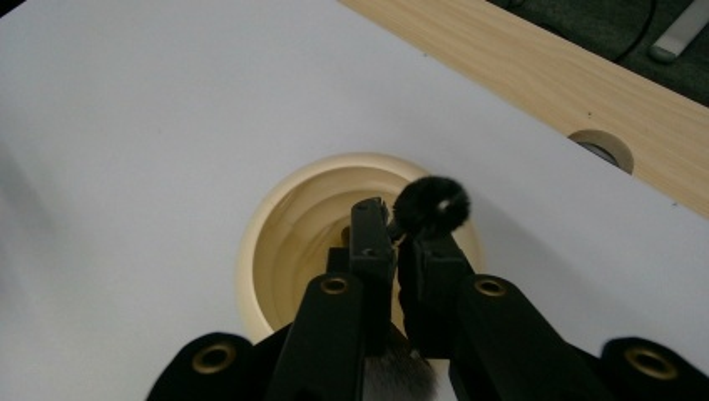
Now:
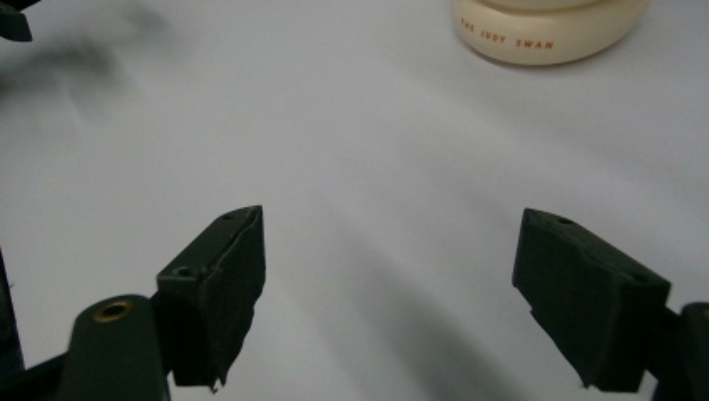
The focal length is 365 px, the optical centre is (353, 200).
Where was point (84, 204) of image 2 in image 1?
out of view
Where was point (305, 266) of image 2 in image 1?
out of view
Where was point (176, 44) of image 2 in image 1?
[25, 234]
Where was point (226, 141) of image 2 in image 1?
out of view
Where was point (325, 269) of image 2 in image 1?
out of view
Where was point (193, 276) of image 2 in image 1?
on the gripper
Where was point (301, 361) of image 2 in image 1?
out of view
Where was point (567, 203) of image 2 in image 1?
out of view
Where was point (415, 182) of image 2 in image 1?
out of view
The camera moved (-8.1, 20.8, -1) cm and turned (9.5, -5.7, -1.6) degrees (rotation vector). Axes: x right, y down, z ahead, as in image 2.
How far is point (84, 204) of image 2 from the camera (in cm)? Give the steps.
Match in image 1: out of view, so can't triangulate
Depth by eye ≈ 23.5 cm
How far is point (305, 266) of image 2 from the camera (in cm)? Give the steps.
Match in image 1: out of view, so can't triangulate
Depth by eye ≈ 17.2 cm
